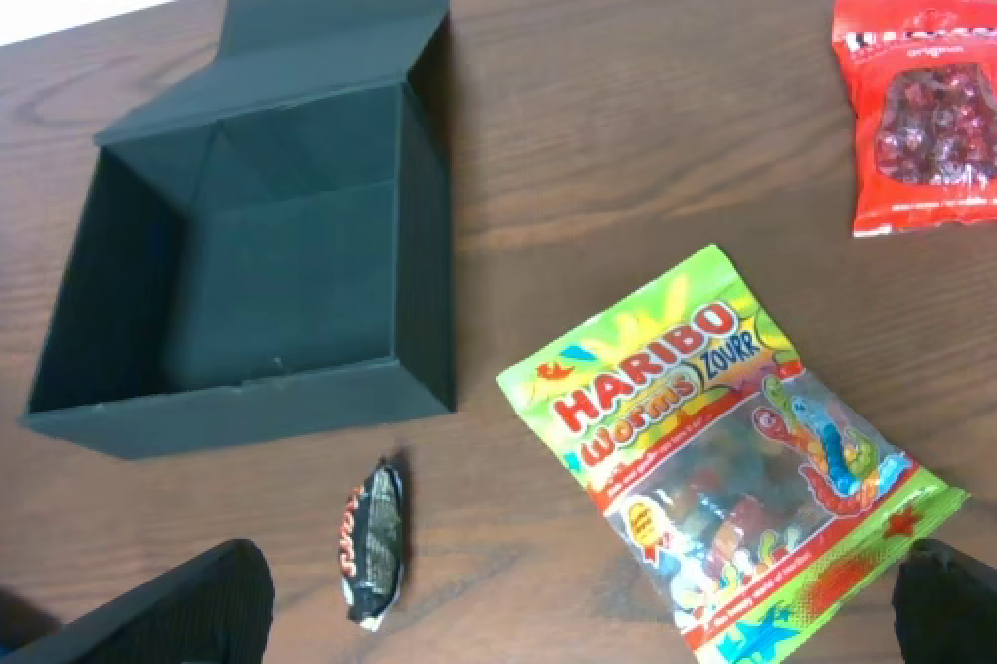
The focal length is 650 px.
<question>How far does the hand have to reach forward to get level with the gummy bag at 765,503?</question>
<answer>About 16.7 cm.</answer>
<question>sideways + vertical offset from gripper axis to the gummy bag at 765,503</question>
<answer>Right by 8.3 cm; down by 11.2 cm.</answer>
